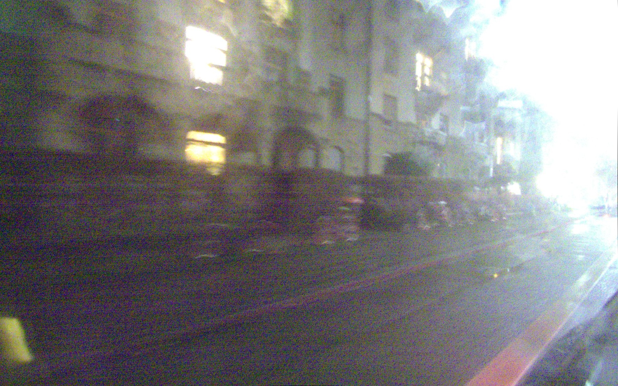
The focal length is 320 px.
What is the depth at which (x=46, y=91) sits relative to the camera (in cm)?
778

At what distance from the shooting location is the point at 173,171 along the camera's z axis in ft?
19.9

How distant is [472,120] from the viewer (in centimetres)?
2765

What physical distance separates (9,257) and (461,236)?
10848 millimetres

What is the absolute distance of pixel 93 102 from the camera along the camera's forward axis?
9654 mm

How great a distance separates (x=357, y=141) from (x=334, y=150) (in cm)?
174

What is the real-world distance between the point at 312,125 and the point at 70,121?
8.17m

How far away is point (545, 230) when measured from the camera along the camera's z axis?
12.7 metres

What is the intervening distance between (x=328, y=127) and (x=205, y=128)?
6845 millimetres

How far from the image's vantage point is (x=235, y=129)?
12.8 metres

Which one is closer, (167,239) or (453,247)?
(167,239)

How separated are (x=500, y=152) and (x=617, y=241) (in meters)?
26.0

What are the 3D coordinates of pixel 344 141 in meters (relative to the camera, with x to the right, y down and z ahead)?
(2.18, -2.55, 17.64)

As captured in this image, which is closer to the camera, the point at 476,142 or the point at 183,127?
the point at 183,127

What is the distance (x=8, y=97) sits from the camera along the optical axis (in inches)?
347

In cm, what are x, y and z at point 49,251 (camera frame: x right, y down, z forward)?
(-389, 92, 487)

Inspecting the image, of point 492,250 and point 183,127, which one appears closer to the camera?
point 492,250

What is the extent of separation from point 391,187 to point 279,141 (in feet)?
18.1

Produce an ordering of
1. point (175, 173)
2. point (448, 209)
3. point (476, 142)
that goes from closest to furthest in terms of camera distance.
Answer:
point (175, 173) → point (448, 209) → point (476, 142)

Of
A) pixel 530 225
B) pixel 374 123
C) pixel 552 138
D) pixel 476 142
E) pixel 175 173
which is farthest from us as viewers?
pixel 552 138

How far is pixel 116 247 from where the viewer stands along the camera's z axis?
5445 millimetres

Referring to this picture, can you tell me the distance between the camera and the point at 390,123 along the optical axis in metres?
21.9

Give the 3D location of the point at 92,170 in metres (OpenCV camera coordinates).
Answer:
(-3.50, -0.30, 5.26)
